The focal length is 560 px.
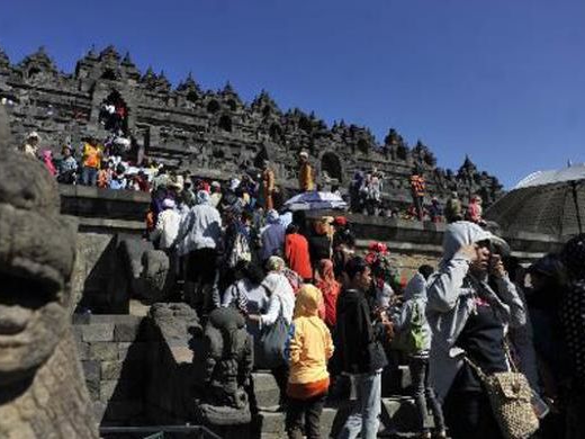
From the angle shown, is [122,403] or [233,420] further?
[122,403]

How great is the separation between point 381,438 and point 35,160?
4931mm

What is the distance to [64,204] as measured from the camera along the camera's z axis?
799 centimetres

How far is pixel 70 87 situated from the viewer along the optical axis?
3032 centimetres

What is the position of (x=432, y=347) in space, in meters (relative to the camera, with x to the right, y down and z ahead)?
(0.83, 0.76, 3.40)

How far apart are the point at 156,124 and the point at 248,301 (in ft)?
85.8

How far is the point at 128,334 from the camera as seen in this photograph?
5.92 metres

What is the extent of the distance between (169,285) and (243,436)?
2563 mm

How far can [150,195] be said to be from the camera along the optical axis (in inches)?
336

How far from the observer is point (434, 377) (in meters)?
3.33

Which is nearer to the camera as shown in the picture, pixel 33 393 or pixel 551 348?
pixel 33 393

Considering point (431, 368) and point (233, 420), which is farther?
point (233, 420)

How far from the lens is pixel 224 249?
6.55 m

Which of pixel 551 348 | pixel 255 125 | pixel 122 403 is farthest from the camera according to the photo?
pixel 255 125

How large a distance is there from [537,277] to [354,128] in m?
37.4

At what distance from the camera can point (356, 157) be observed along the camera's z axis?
3751cm

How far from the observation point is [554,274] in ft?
12.1

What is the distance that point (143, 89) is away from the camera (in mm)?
34033

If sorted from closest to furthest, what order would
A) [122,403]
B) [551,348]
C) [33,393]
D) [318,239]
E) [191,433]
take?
[33,393], [551,348], [191,433], [122,403], [318,239]

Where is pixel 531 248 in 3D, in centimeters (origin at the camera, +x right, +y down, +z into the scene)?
(544, 65, 1324)

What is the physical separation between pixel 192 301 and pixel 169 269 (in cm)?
50

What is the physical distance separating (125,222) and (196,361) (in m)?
3.97

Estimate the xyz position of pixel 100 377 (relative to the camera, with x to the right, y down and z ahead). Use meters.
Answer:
(-2.01, 1.66, 5.70)
